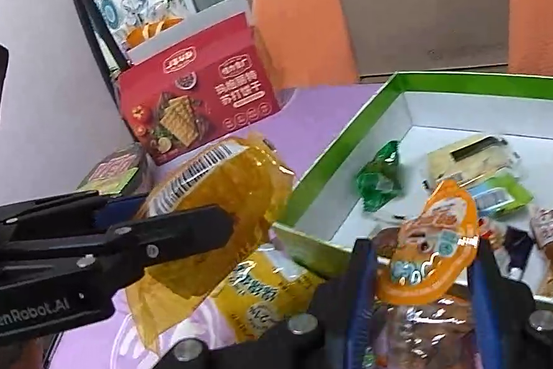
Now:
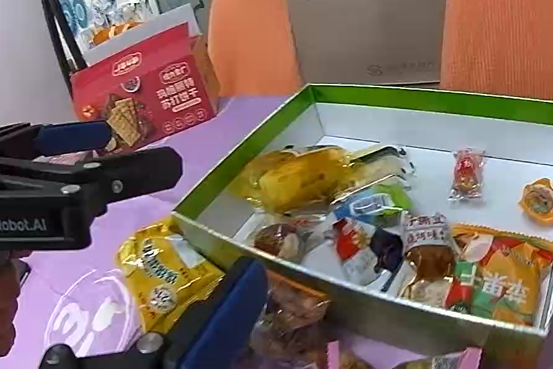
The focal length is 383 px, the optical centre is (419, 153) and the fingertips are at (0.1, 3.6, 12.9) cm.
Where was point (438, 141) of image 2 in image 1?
[537, 128]
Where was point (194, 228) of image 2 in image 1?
[294, 236]
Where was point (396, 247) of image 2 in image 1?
[523, 244]
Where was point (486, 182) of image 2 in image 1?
out of view
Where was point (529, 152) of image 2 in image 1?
out of view
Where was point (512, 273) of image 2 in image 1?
out of view
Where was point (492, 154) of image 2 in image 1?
out of view
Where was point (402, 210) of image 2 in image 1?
[526, 203]
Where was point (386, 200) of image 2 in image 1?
[504, 194]
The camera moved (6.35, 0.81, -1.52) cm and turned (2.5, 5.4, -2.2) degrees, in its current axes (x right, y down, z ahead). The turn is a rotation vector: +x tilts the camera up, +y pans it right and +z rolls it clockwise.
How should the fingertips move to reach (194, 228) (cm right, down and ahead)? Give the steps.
Same point in image 1: (294, 236)
Lens distortion: too large to triangulate
Estimated depth ≈ 24.0 cm
Right of the camera ≈ -16.3 cm
Down from the camera ≈ 5.4 cm
Offset = (right, down, depth) - fingertips = (-16.3, 5.4, 24.0) - (0.1, 3.6, 12.9) = (-16.4, 1.8, 11.1) cm
Would closing now pinch that exact spot? no
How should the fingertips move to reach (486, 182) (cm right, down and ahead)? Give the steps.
Same point in image 1: out of view, so can't triangulate
Estimated depth ≈ 33.8 cm
Right of the camera = (x - centre x) × depth / focal length = (486 - 419) × 33.8 / 383 = 5.9 cm
Down from the camera = (y - centre y) × depth / focal length = (182 - 153) × 33.8 / 383 = 2.6 cm
Offset = (right, down, depth) - fingertips = (5.9, 2.6, 33.8) - (0.1, 3.6, 12.9) = (5.8, -1.0, 20.9) cm
Would closing now pinch that exact spot? no
